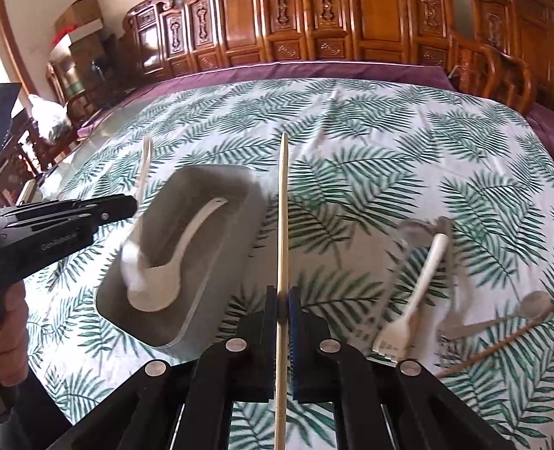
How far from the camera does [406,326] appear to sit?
19.2 centimetres

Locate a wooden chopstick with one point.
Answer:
[502, 342]

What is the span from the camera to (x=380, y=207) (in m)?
0.281

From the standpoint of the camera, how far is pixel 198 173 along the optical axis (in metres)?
0.314

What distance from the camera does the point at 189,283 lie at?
262 mm

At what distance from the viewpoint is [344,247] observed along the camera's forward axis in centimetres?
25.8

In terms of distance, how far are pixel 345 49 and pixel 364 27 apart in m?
0.153

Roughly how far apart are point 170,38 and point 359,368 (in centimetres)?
181.1

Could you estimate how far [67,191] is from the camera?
488 millimetres

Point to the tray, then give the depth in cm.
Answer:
[217,284], 21.4 cm

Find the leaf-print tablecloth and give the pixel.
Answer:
(368, 137)

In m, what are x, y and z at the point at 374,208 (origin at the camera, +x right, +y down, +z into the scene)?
(0.112, -0.020, 0.283)

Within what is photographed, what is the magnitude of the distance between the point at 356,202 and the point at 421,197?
8.4cm

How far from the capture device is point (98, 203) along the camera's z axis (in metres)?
0.156

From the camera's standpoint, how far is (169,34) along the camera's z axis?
1192 mm

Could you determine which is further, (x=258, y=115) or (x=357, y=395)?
(x=258, y=115)

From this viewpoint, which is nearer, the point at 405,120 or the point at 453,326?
the point at 453,326

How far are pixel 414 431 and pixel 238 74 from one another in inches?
50.95

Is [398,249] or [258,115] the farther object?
[258,115]

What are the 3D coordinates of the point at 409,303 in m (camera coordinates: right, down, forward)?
(0.121, 0.071, 0.206)

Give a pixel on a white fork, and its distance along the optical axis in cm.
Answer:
[418, 292], 20.6 cm
